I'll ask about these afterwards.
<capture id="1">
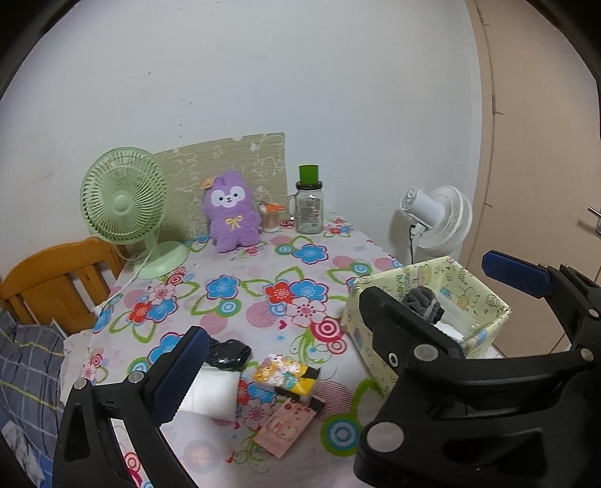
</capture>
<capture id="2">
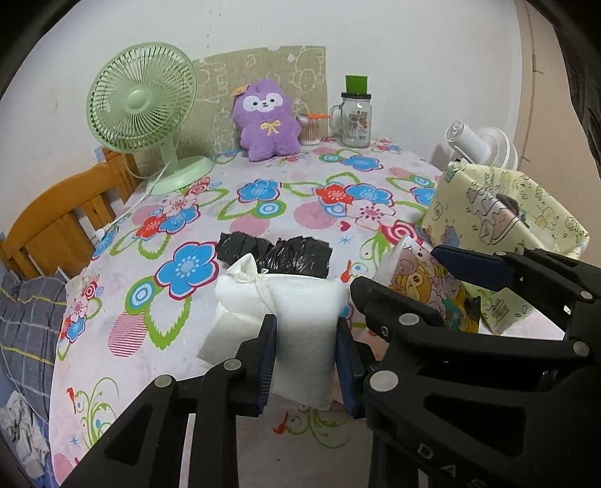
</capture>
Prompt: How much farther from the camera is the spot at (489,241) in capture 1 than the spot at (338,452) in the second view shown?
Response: 838 millimeters

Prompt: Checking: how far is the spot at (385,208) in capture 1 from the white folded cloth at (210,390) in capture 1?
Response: 862 millimeters

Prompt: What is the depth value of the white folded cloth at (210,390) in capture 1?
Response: 239 millimeters

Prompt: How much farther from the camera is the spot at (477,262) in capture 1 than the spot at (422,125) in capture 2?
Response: 429 millimeters

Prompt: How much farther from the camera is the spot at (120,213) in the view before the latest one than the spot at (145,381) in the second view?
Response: 204 millimeters

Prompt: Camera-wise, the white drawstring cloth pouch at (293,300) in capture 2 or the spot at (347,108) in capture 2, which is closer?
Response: The white drawstring cloth pouch at (293,300) in capture 2

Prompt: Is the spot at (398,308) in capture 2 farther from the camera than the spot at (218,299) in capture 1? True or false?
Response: False

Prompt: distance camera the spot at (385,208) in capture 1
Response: 875 millimeters

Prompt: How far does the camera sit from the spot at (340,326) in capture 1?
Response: 359 millimeters

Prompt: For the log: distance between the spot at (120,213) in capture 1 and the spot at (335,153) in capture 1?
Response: 643 millimeters

